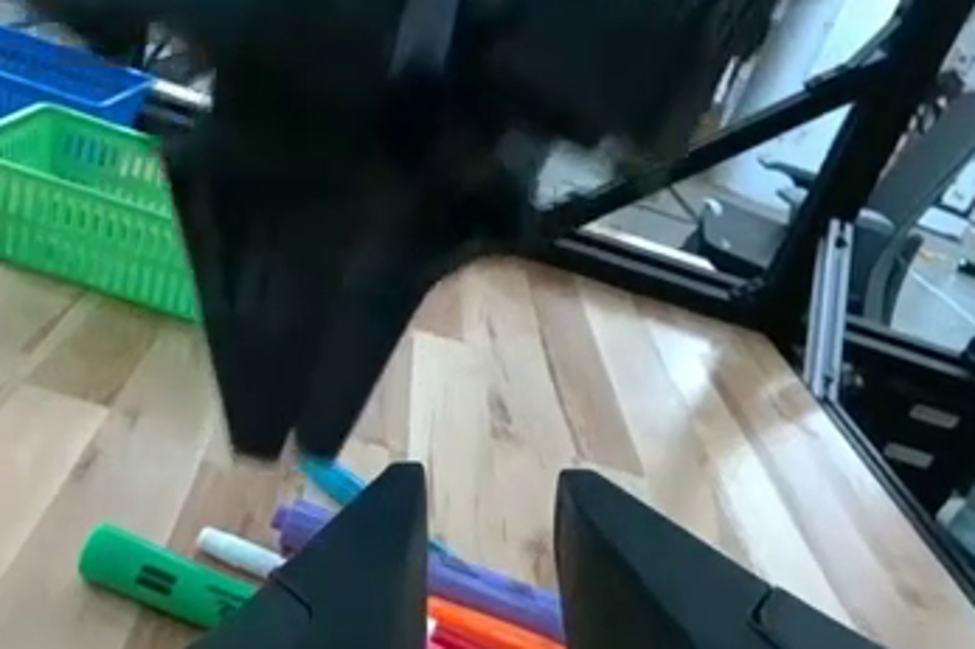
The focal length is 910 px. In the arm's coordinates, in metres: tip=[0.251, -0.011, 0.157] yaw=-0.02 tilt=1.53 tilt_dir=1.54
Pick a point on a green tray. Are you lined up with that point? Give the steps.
Green tray: at (66, 192)
Spot straight below the gripper: below the picture
Gap right in the picture ≈ -0.169 m
Gap up in the picture ≈ 0.350 m
Picture right, in the arm's axes = (cos(yaw), sin(yaw)) = (cos(-0.02), sin(-0.02)) = (1.000, -0.020)
Picture up, in the arm's axes = (-sin(yaw), cos(yaw)) = (0.020, 1.000)
Move = gap right * picture right + gap up * picture up = -0.169 * (1.000, -0.020) + 0.350 * (0.020, 1.000) = (-0.162, 0.353) m
Goal = tip + move = (0.251, -0.011) + (-0.162, 0.353) = (0.089, 0.342) m
Length of the move = sqrt((-0.162)^2 + 0.353^2) = 0.388 m
Lined up (within 0.02 m)? 0.388 >= 0.02, so no
